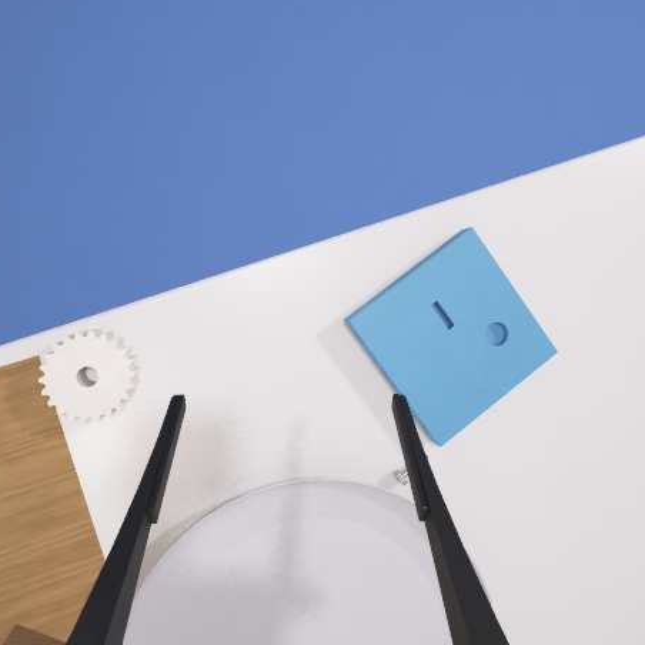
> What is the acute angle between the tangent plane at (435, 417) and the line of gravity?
90°
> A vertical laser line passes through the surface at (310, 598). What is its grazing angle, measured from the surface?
90°
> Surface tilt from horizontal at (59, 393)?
0°
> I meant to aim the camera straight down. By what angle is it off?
10°
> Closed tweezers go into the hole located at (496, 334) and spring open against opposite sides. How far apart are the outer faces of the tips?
2cm
